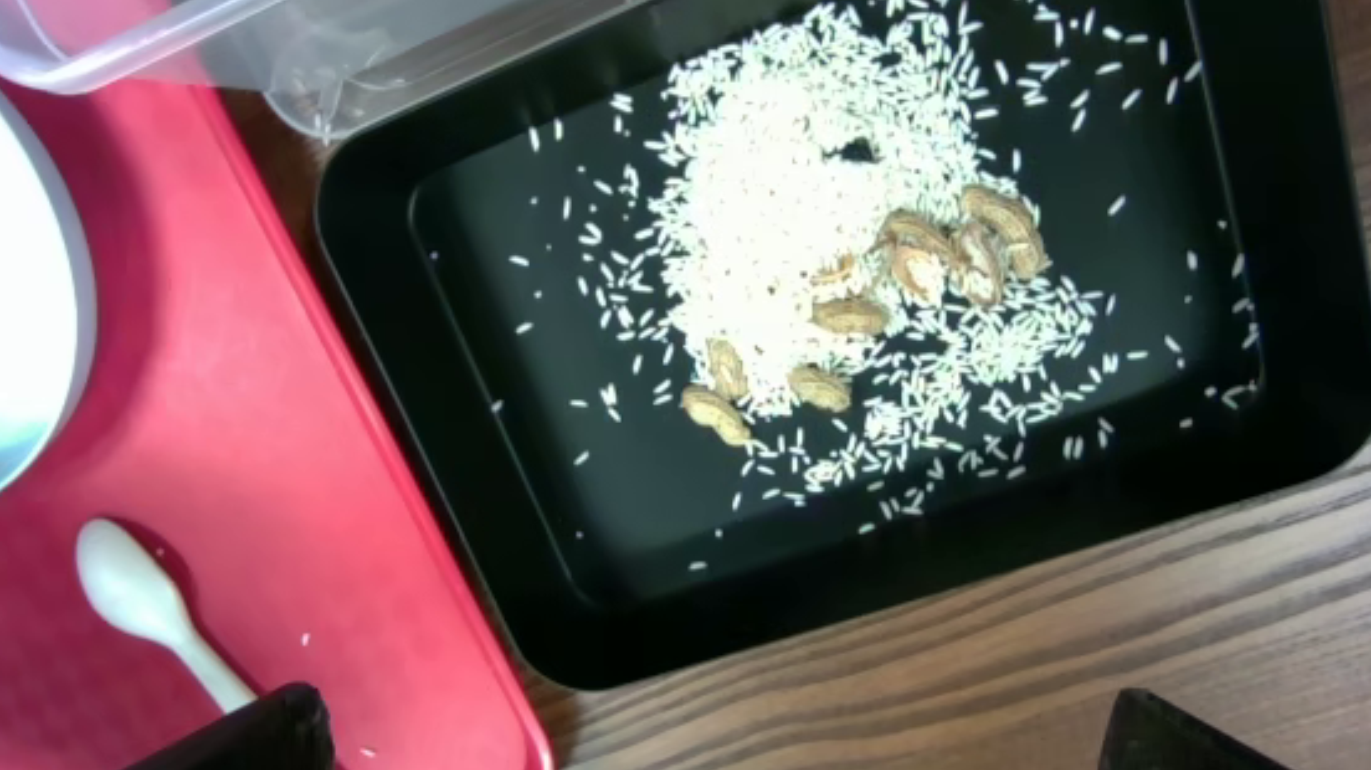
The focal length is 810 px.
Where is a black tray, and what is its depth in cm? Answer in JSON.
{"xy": [1220, 334], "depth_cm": 25.6}
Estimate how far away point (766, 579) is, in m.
0.29
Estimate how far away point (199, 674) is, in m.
0.32
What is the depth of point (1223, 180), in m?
0.24
